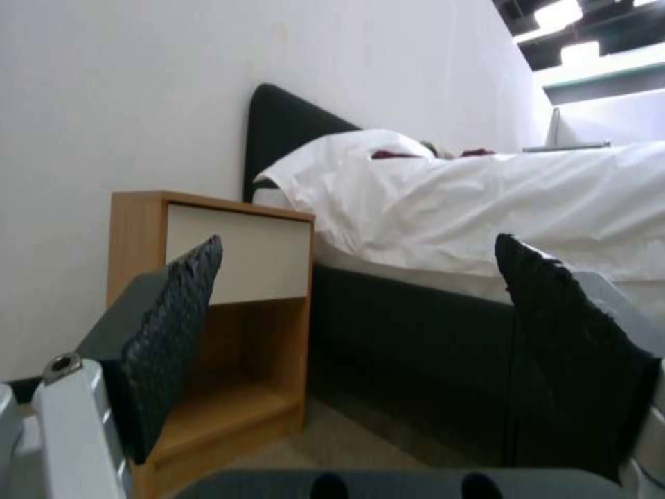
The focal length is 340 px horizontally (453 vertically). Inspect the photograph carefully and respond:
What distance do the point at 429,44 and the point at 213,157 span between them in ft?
5.248

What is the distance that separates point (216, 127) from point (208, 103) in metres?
0.064

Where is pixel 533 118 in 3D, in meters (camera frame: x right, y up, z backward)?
(2.276, 1.130, -3.847)

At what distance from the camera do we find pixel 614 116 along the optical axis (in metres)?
3.646

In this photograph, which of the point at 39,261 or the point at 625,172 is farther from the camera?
the point at 39,261

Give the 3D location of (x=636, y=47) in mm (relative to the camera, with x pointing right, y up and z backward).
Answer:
(4164, 2088, -4648)

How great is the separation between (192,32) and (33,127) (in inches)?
20.12

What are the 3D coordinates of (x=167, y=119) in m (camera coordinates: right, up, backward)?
(-0.542, 0.319, -1.097)

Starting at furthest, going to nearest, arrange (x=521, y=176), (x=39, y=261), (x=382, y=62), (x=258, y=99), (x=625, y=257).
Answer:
(x=382, y=62), (x=258, y=99), (x=39, y=261), (x=521, y=176), (x=625, y=257)

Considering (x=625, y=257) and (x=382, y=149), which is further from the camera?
(x=382, y=149)

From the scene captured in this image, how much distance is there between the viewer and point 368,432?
0.898 meters

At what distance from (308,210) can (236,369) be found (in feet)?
1.343

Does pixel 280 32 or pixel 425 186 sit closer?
pixel 425 186

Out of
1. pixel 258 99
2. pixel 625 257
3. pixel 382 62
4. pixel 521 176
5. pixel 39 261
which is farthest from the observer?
pixel 382 62

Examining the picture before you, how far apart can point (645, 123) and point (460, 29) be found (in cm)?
248.5

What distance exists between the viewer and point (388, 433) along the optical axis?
0.895m

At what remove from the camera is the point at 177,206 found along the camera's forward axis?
1.976ft

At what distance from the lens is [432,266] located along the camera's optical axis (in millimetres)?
734

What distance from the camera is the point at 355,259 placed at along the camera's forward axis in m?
0.871

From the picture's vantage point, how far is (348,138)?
1.138m

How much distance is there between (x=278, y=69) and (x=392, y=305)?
0.934m

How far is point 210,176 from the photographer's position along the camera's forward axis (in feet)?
3.989

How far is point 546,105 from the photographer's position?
4.206 m
